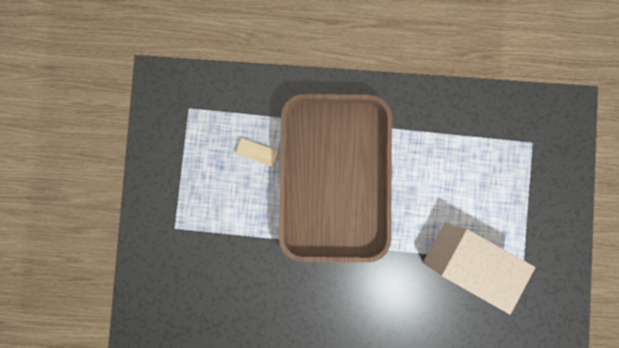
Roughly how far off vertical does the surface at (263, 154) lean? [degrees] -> 90
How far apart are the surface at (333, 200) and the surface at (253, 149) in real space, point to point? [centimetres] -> 16.0
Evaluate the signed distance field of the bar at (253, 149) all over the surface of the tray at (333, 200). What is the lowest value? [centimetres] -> 0.6
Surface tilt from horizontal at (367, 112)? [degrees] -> 0
